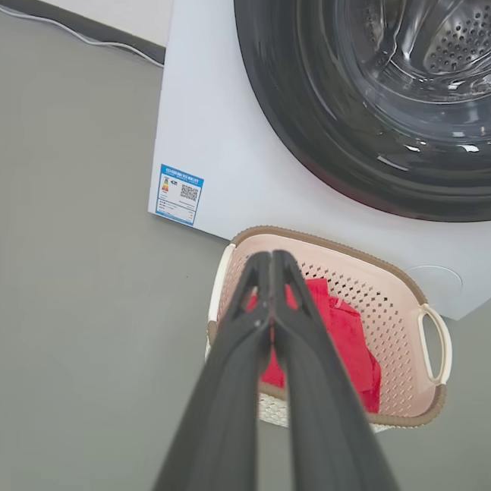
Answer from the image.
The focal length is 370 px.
**With the gripper at the image centre, which of its sides is less likely to bump the white washing machine at <427, 97>, right or left?**
left

**After exchanging the two side halves of this picture, would the left half contain the white washing machine at <427, 97>?**
yes

**Which side edge of the image is the laundry basket at <377, 288> not close to, right or left?**
left

**Does dragging the laundry basket at <377, 288> rightward take it away from the middle of the image?**
yes

